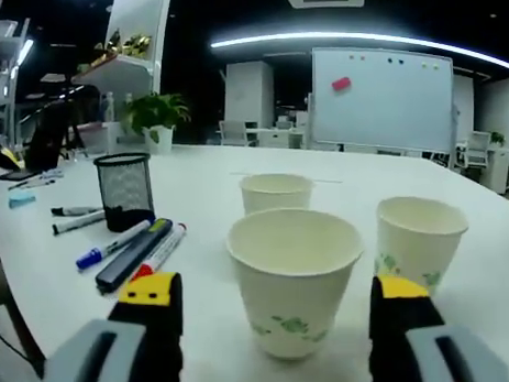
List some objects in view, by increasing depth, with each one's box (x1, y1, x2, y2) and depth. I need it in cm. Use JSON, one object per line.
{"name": "white paper cup", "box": [375, 197, 468, 292], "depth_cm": 11.3}
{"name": "white paper cup", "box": [228, 209, 364, 359], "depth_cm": 14.6}
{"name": "blue marker", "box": [76, 220, 152, 270], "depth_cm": 17.6}
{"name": "white paper cup", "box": [240, 174, 313, 215], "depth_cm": 19.2}
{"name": "black mesh pen holder", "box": [95, 153, 155, 232], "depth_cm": 24.7}
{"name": "green potted plant", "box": [125, 94, 190, 154], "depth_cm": 93.3}
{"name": "whiteboard", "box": [312, 48, 455, 153], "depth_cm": 121.6}
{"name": "white cabinet", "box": [258, 132, 291, 149], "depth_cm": 335.4}
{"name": "office chair", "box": [219, 120, 255, 146], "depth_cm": 355.8}

